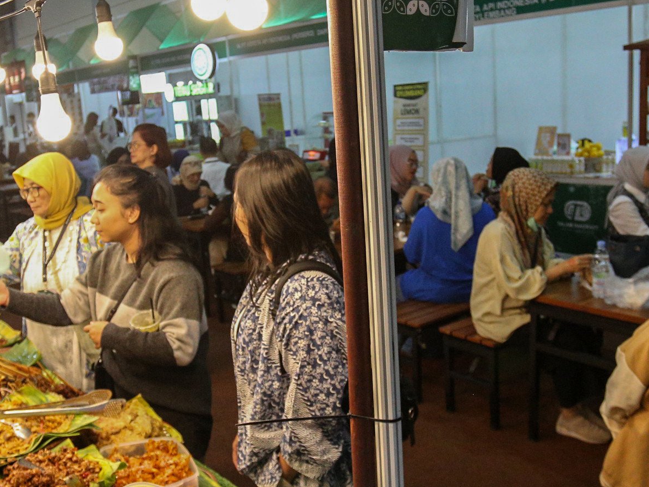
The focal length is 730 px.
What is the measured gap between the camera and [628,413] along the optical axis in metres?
2.93

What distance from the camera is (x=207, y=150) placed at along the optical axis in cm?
1169

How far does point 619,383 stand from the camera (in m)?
2.91

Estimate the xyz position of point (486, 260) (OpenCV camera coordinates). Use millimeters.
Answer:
(1113, 118, 5179)

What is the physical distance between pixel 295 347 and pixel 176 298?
2.79 feet

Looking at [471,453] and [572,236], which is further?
[572,236]

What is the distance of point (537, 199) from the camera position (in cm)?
512

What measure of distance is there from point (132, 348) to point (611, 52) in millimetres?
10636

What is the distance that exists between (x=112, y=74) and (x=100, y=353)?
14523mm

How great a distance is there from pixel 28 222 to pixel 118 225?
4.06 feet

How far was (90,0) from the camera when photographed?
20.1 m

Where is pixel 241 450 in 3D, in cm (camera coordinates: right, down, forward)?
(-30, 75, 264)

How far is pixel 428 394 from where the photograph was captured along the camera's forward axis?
19.7 feet

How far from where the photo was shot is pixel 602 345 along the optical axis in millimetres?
5582

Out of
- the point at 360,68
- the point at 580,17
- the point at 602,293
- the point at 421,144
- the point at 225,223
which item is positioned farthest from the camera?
the point at 580,17

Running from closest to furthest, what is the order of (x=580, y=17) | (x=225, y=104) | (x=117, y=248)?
(x=117, y=248) → (x=580, y=17) → (x=225, y=104)

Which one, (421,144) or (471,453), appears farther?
(421,144)

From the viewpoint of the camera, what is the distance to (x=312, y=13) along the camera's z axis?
1067cm

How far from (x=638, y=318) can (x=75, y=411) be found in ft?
10.7

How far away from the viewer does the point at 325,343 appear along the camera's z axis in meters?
2.38

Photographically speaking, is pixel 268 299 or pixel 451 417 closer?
pixel 268 299

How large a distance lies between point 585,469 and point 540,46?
933 centimetres

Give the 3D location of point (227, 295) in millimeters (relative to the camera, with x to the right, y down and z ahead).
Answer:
(-1116, 586, 8248)
